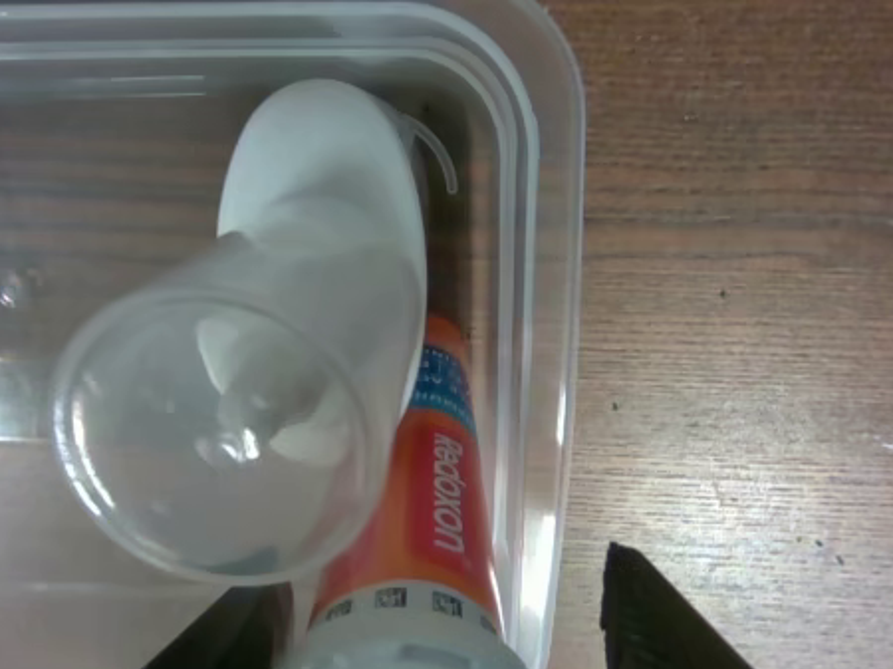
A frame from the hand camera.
[request] fingers -> the container at pixel (16, 130): lateral, vertical, depth? (in m) Count right and up and forward as positive.
[reply] -0.123, 0.053, 0.130
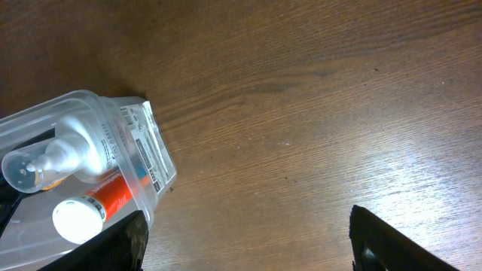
[request] fingers -> the container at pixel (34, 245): lateral, vertical, depth? (in m) Use signs: + is right and up and forward.
[reply] -0.309, -0.232, 0.189
